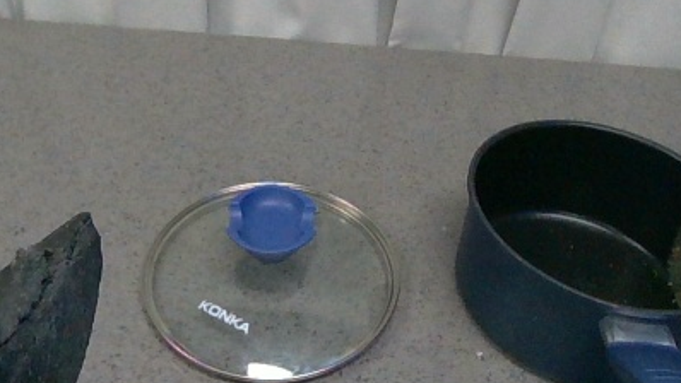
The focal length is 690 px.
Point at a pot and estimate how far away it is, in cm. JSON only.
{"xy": [579, 207], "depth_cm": 51.6}
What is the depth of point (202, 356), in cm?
40.4
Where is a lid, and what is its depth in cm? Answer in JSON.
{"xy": [271, 282], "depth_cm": 45.5}
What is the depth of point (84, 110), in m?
0.612
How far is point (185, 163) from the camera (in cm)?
55.9
